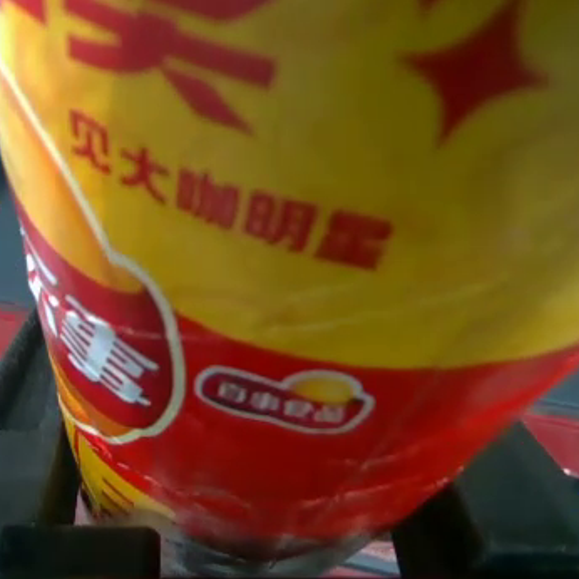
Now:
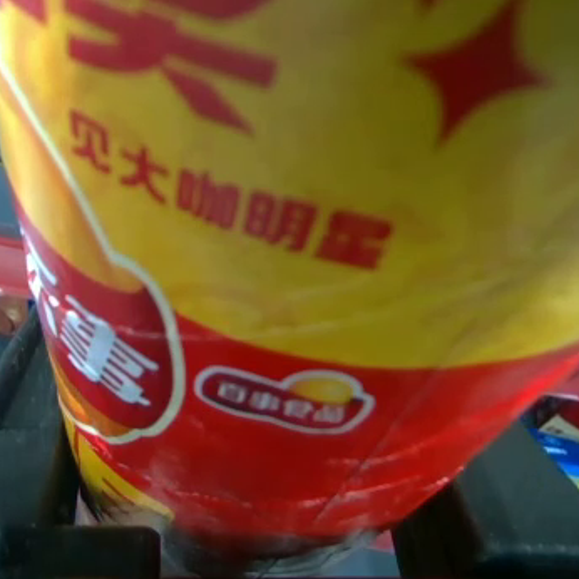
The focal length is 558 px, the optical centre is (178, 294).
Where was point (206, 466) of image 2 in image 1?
on the gripper
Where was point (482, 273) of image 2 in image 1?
on the gripper
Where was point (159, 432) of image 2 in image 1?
on the gripper
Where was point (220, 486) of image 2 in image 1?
on the gripper
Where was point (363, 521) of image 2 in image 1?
on the gripper
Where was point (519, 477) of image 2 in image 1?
on the gripper
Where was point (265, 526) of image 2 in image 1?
on the gripper
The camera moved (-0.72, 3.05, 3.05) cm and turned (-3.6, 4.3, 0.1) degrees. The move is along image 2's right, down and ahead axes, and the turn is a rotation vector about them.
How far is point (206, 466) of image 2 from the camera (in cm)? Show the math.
Same point in image 1: it moves with the camera, so can't triangulate
Estimated depth ≈ 6.2 cm
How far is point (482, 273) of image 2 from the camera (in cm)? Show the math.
Same point in image 1: it moves with the camera, so can't triangulate
Estimated depth ≈ 4.0 cm
